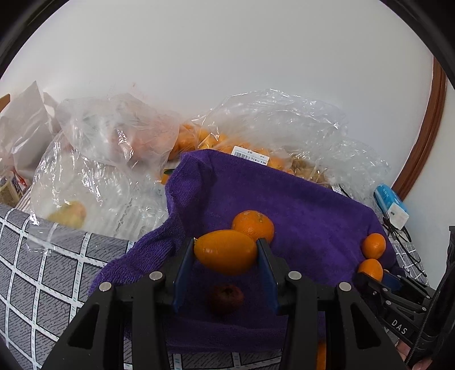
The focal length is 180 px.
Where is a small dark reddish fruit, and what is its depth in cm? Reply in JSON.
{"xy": [226, 298], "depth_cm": 10.4}
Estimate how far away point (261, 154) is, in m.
0.263
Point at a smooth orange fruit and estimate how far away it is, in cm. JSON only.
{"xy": [228, 252], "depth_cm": 9.9}
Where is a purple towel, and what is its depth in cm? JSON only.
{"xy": [321, 228], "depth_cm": 22.0}
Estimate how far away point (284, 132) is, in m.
0.297
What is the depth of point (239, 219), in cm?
15.7
